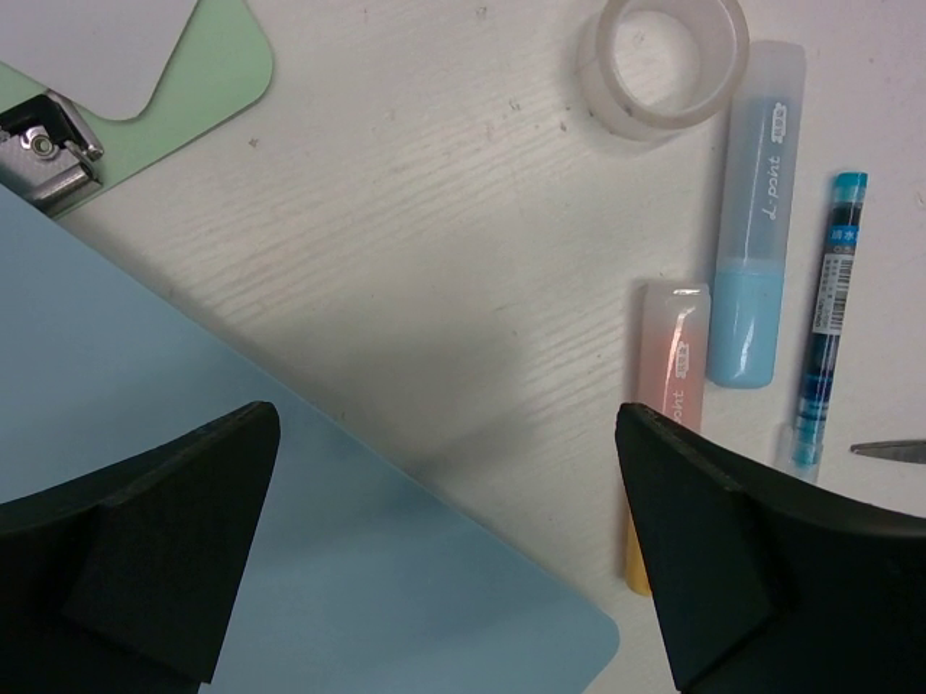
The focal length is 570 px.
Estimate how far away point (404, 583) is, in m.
0.197
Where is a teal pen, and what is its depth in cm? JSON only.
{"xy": [826, 304], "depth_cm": 21.0}
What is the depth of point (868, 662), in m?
0.062
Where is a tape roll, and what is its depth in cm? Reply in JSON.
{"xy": [663, 65], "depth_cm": 19.3}
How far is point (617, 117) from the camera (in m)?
0.182
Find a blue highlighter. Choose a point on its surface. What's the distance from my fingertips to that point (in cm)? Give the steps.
Where the fingertips would meet: pixel (444, 416), depth: about 14.9 cm
Blue highlighter: pixel (755, 246), depth: about 19.2 cm
Ahead = object depth - fingertip depth = 19.2 - 14.9 = 4.3 cm
Right of the fingertips: about 10.5 cm
Down from the fingertips: about -5.3 cm
Distance = sqrt(ahead^2 + right^2 + down^2) = sqrt(4.3^2 + 10.5^2 + (-5.3)^2) = 12.5 cm
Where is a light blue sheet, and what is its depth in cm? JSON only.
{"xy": [333, 542], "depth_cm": 19.1}
